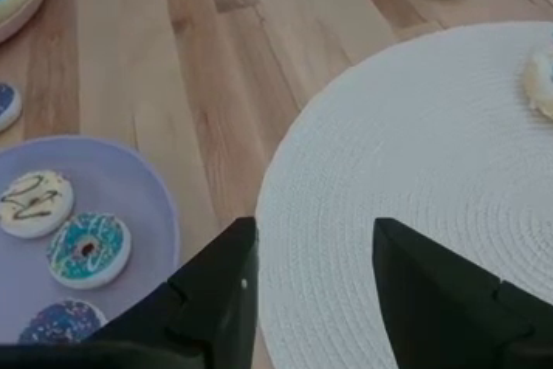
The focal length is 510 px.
Nudging the blue donut at (68, 320) so it sits nearer the image's vertical centre line means moving it which way, left or right? Answer: right
Suppose the white-iced donut at (37, 199) gets nudged to the right in the picture; would it end up more centred? Answer: yes
If the picture were flipped upside down, would the white-iced donut at (37, 199) be below the blue donut at (68, 320)? Answer: yes
Suppose the image is mirrored top-to-bottom; is the blue donut at (68, 320) then positioned lower in it than the white-iced donut at (37, 199)? Answer: no
Is the white-iced donut at (37, 199) lost if only the right half of the frame is kept? Answer: yes
